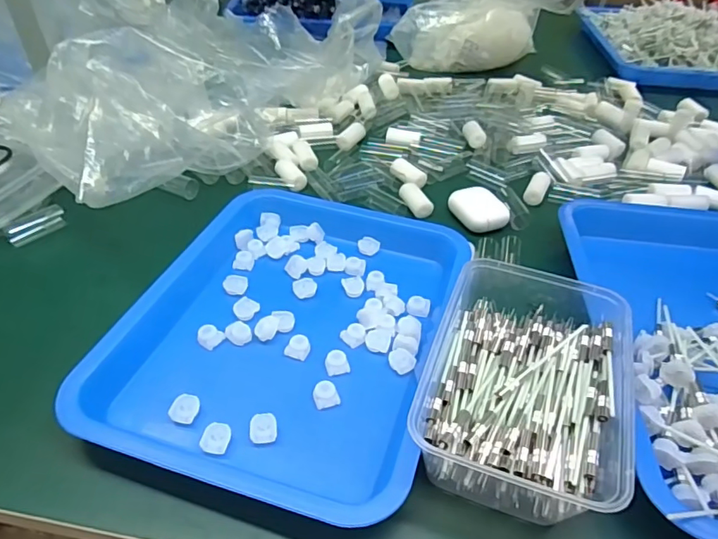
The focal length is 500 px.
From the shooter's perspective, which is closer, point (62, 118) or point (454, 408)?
point (454, 408)

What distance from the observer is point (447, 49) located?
0.823m

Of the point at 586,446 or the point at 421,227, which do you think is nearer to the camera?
the point at 586,446

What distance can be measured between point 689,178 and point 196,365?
0.571 m

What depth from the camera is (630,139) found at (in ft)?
2.142

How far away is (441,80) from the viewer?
74.9 centimetres

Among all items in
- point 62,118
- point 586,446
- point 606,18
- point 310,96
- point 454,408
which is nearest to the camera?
point 586,446

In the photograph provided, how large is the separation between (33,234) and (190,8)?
1.747 feet

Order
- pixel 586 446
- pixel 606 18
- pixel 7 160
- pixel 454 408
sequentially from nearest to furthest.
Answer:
pixel 586 446
pixel 454 408
pixel 7 160
pixel 606 18

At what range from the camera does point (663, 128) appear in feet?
2.181

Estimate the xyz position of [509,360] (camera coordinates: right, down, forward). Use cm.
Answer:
(10.0, 6.1, 32.5)

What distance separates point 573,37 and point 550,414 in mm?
867

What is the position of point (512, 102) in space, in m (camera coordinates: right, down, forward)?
(0.202, -0.216, 0.682)

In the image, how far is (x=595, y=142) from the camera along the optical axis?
0.632 meters

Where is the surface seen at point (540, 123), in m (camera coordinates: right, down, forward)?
(0.234, -0.183, 0.663)

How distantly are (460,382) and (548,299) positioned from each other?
12.0 cm

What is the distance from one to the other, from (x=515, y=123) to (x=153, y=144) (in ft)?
1.426

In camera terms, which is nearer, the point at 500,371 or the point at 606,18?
the point at 500,371

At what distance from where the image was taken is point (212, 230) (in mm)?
438

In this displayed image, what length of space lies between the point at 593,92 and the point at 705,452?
590mm

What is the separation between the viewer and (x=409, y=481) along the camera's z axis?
0.263m

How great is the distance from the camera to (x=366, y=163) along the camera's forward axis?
57.1 centimetres

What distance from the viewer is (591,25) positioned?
95.6 centimetres
